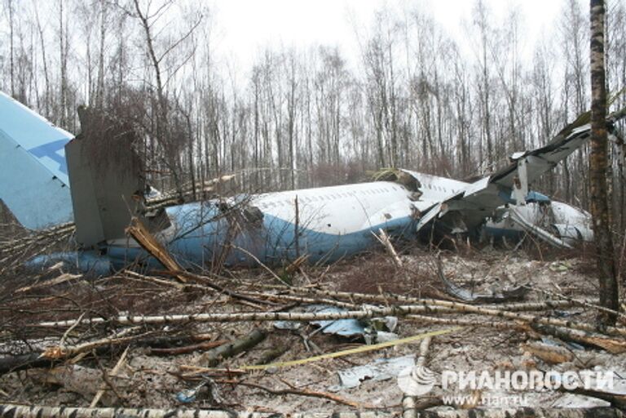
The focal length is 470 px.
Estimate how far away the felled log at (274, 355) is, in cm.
516.8
